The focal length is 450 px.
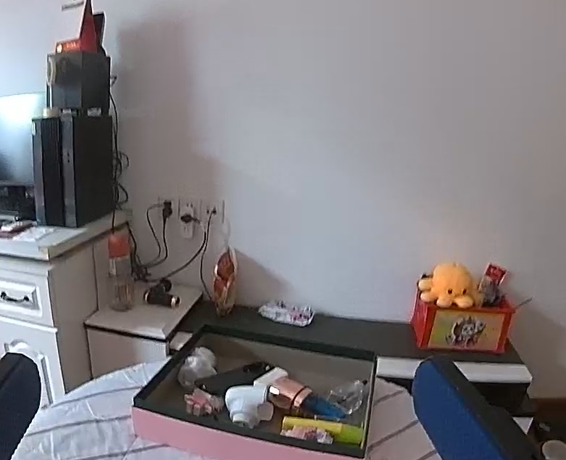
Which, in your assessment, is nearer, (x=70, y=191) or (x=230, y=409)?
(x=230, y=409)

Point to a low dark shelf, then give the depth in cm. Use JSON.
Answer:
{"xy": [348, 331], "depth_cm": 151.9}

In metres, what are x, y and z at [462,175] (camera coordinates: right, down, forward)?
(0.634, -0.187, 1.481)

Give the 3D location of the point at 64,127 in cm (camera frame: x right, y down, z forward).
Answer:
(-68.1, -32.8, 126.2)

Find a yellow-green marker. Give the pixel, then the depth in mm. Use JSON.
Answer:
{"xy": [335, 429], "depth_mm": 510}

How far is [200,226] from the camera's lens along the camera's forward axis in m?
1.622

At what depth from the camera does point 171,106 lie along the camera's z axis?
5.096ft

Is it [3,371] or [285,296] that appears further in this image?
[285,296]

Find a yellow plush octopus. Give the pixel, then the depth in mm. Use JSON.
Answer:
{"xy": [450, 280], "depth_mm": 1371}

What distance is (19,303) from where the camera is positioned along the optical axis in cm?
118.4

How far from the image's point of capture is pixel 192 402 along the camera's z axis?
1.780 feet

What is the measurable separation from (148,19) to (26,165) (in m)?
0.735

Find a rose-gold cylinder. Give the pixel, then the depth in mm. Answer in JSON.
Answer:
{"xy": [285, 392], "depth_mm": 561}

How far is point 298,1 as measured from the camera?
1424 mm

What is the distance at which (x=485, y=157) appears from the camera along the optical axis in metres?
1.457

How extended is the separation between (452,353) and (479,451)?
143.7 centimetres

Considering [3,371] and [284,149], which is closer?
[3,371]

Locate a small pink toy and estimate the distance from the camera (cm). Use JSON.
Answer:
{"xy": [200, 401], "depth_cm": 54.2}

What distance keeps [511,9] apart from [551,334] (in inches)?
49.04

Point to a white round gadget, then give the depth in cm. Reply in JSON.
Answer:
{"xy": [243, 401], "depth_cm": 52.8}

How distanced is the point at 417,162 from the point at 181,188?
85.2cm

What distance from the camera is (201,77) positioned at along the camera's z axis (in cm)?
152.0

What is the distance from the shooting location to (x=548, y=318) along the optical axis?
5.050 feet
